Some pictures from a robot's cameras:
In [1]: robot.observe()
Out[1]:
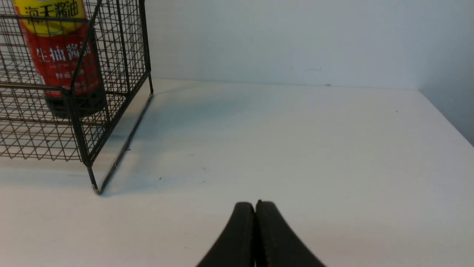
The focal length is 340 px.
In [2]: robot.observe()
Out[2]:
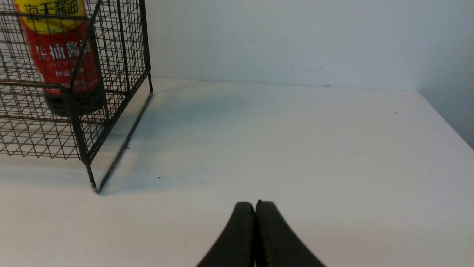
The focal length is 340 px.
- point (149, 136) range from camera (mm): 445
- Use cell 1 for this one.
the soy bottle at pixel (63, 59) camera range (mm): 339
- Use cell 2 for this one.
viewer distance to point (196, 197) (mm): 359
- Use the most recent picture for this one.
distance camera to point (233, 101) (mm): 527
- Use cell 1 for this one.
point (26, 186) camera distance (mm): 364
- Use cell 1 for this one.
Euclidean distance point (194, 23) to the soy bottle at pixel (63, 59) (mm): 233
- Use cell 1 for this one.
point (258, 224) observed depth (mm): 98
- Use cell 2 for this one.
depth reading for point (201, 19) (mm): 519
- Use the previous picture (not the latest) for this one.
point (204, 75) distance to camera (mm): 576
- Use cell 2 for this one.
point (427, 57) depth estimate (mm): 538
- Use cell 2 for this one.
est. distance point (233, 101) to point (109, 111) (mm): 192
